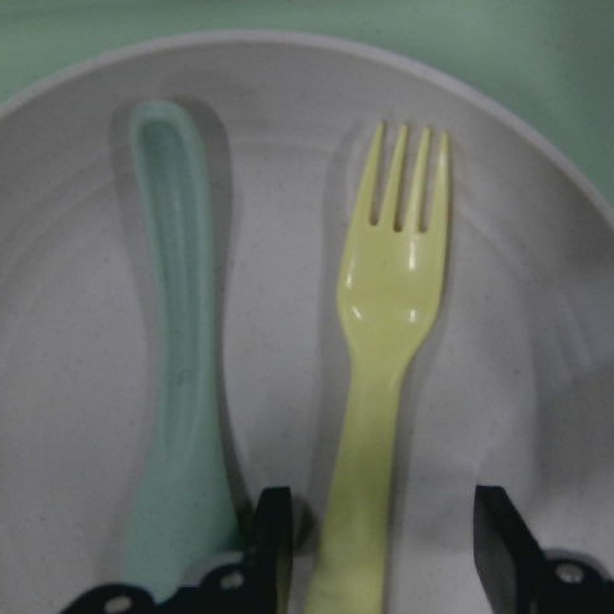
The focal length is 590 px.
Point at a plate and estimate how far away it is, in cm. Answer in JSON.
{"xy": [549, 390], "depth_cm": 15.1}
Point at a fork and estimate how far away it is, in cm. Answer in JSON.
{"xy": [393, 262], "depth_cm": 14.9}
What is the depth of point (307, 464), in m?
0.157
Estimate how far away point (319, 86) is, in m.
0.142
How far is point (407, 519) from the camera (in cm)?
15.8
